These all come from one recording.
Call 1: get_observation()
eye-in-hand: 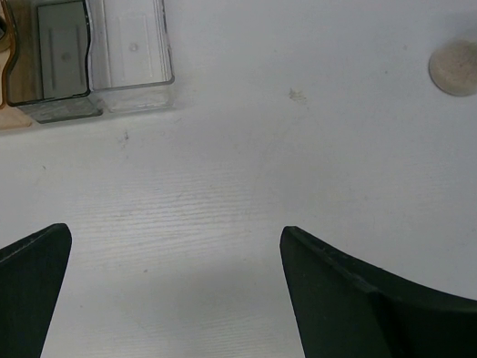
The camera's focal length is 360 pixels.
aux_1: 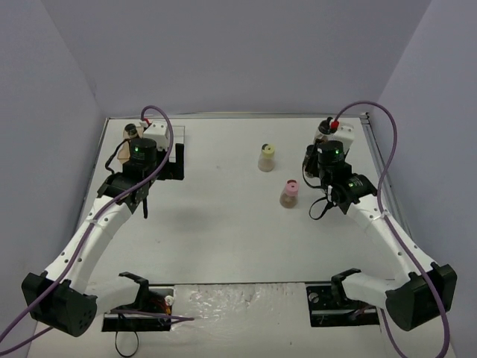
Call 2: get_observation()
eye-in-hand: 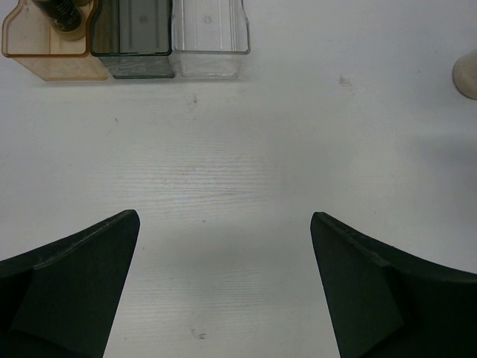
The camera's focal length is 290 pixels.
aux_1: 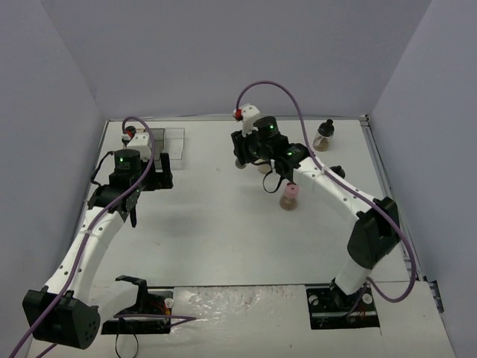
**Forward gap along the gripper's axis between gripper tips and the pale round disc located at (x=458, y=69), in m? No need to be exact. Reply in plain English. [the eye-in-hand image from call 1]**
Close to 0.26 meters.

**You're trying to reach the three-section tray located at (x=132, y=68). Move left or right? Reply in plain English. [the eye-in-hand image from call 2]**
Should be left.

